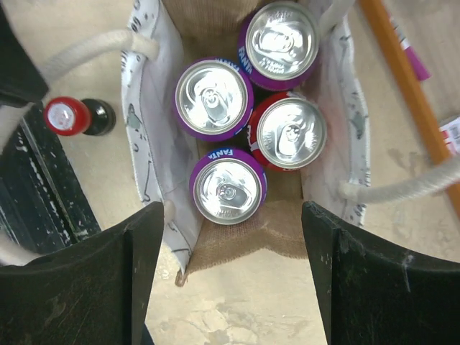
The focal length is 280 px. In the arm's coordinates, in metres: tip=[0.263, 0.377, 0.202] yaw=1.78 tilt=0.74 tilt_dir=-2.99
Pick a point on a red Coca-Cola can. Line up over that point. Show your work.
Red Coca-Cola can: at (286, 127)
Going straight down, the gripper lands at: (229, 181)
Offset right in the image ~ 0.045 m
Offset up in the image ~ 0.042 m
Image right, in the arm's axes = (cos(yaw), sin(yaw)) = (cos(1.78), sin(1.78)) = (-0.208, 0.978)
Image up, in the arm's axes = (-sin(yaw), cos(yaw)) = (-0.978, -0.208)
Move = offset right * image right + offset up * image up = 0.045 * (-0.208, 0.978) + 0.042 * (-0.978, -0.208) = (-0.050, 0.035) m
Target = tip + move = (0.263, 0.377) + (-0.050, 0.035) = (0.213, 0.412) m
Length of the move = sqrt((-0.050)**2 + 0.035**2) = 0.061 m
Lined up before moving (within 0.02 m)? 0.061 >= 0.02, so no
